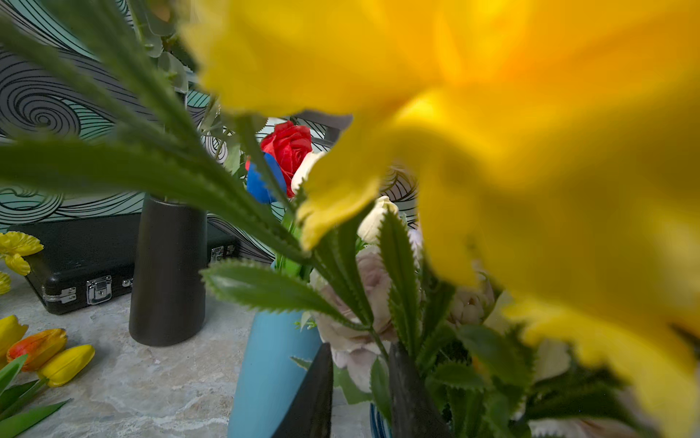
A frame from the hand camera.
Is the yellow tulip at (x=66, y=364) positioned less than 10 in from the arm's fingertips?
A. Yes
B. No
B. No

